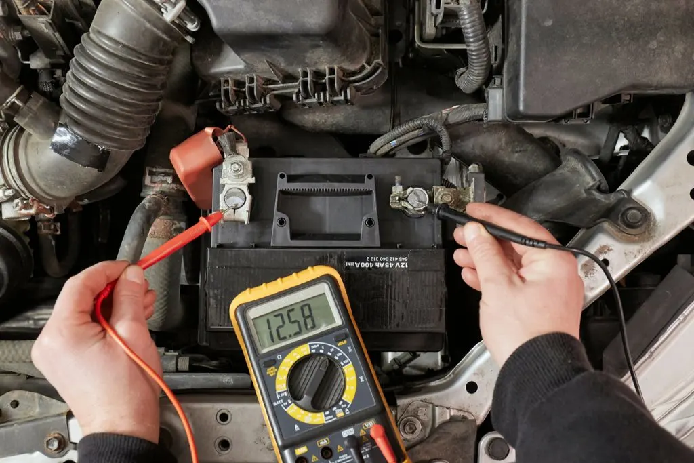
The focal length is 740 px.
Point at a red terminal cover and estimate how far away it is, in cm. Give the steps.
Position in the image: (198, 165)
Edges: (196, 205), (200, 131)
Size in the image = sqrt((200 - 196)^2 + (205 - 131)^2) = 74 px
Actual size: about 7.3 cm
Distance from the camera = focal length * actual size / size in the image = 740 * 7.3 / 74 = 73.0 cm
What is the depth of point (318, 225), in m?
0.72
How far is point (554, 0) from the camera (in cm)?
66.6
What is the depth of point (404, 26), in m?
0.79
